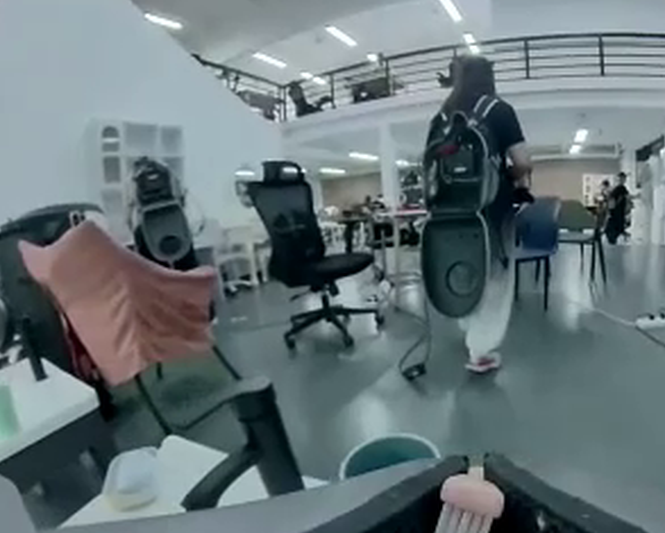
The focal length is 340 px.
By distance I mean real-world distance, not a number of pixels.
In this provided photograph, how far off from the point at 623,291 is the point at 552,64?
451.7cm

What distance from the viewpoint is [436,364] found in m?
1.63

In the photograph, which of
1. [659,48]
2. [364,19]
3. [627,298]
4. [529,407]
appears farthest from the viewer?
[364,19]

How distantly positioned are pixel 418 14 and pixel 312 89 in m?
2.52

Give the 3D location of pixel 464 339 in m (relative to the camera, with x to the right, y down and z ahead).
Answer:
(0.745, 0.428, 1.858)

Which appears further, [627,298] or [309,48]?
[309,48]

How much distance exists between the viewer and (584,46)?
3997 mm

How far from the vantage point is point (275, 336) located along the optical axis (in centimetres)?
249.3

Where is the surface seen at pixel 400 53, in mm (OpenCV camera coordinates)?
(1042, -4186, 6154)

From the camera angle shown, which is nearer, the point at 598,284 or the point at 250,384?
the point at 250,384

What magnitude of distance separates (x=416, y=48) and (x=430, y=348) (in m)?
6.33

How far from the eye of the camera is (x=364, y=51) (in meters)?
6.38

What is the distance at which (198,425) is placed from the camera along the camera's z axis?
148.0 cm

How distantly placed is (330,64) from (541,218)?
632.3 cm

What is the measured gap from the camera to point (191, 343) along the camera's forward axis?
1615 millimetres

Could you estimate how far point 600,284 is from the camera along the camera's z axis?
235.1cm

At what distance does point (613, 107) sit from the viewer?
3.83m

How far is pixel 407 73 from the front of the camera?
600.1 centimetres

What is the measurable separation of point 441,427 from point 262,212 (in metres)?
1.64

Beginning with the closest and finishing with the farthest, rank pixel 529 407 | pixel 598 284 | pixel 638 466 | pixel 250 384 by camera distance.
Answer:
pixel 250 384 < pixel 638 466 < pixel 529 407 < pixel 598 284

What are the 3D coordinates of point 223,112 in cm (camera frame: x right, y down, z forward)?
(-148.9, -195.7, 452.9)

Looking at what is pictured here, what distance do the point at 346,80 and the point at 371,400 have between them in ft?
21.79

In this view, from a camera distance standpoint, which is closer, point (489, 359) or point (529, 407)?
point (529, 407)
